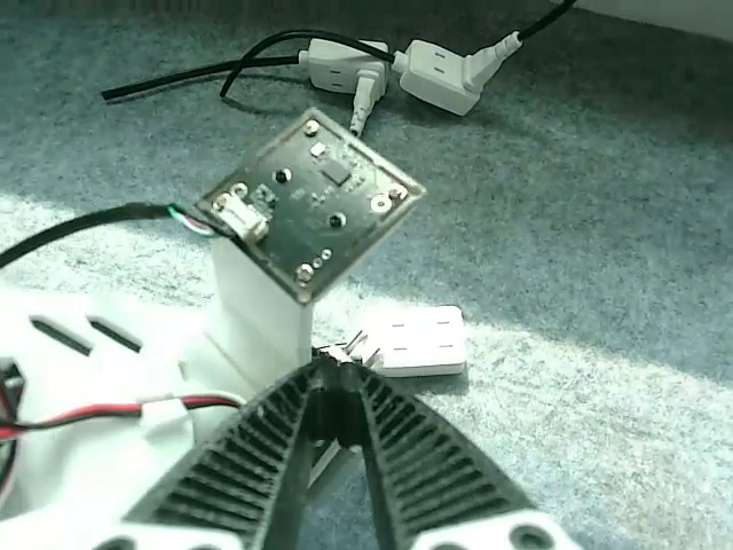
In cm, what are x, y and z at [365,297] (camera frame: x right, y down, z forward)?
(-0.7, 1.1, 27.5)

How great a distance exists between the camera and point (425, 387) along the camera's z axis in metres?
0.254

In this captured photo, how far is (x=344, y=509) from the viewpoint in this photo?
229mm

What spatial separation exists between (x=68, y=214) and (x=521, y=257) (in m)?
0.256

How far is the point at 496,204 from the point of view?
0.305 m

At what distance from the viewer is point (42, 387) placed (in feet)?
0.356

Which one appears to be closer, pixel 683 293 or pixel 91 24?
pixel 683 293

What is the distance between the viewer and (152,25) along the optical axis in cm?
36.2

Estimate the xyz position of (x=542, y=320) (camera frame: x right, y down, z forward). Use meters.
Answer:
(0.086, 0.023, 0.273)

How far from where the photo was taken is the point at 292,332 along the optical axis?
123mm

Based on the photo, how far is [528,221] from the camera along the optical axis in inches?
11.83

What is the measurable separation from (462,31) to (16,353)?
1.138 ft

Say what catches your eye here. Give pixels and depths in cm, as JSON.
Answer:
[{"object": "prongs", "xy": [348, 346], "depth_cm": 25.6}, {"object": "socket", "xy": [422, 342], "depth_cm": 25.0}]

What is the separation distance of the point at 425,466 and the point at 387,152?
0.256 metres

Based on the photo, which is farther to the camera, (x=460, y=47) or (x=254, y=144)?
(x=460, y=47)

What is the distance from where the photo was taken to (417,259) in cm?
28.7

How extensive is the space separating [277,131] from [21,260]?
0.160 m
